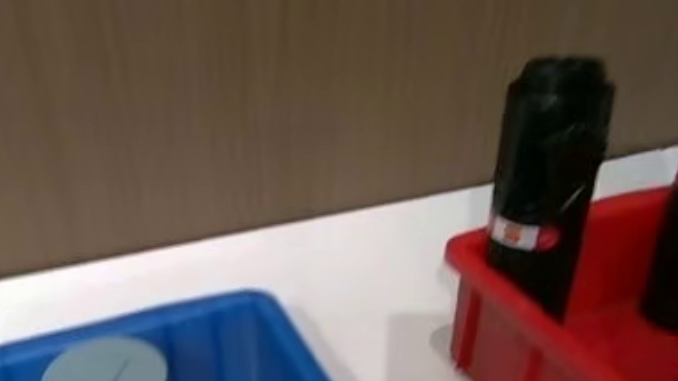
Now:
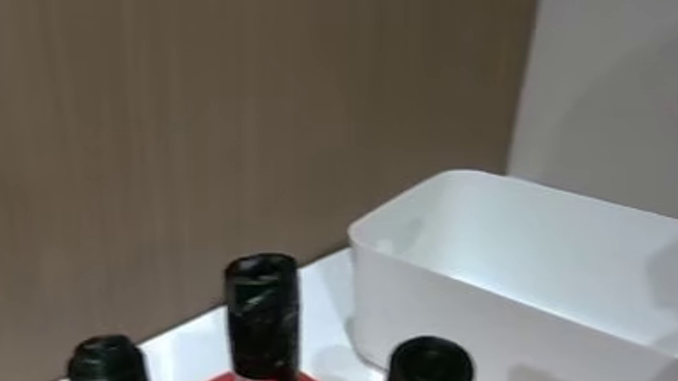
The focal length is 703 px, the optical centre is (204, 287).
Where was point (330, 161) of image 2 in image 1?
out of view
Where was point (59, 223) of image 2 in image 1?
[461, 3]
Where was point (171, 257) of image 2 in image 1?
hidden
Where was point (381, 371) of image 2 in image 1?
out of view
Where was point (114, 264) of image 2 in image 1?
[506, 72]
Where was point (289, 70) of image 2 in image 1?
out of view
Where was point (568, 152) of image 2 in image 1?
out of view
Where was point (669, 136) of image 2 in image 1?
out of view
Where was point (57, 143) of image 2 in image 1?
out of view
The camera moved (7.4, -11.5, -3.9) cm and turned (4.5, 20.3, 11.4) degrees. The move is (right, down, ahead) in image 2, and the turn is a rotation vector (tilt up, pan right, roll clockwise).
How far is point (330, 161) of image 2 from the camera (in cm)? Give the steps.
Match in image 1: out of view, so can't triangulate
Estimated depth ≈ 70.2 cm
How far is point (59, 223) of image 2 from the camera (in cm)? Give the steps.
Match in image 1: (461, 3)
Lens distortion: small
With the camera's turn undone = (461, 3) rotated by (-4.5, -20.3, -11.4) degrees = (149, 60)
Disparity in y = 60 - 223 = -163 px
Pixels from centre = 60 - 287 = -227 px
Depth = (focal length · move down - pixels from centre · move ahead) / disparity = (703 · (-11.5) - (-227) · (-3.9)) / (-163) = (-8084.5 - 885.3) / (-163) = -8969.8 / (-163) = 55.0 cm
